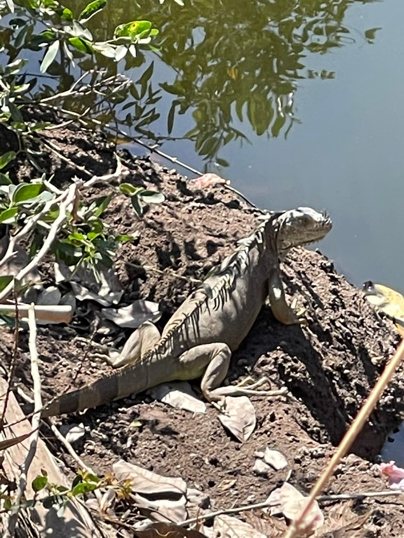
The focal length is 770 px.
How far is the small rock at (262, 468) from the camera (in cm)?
298.6
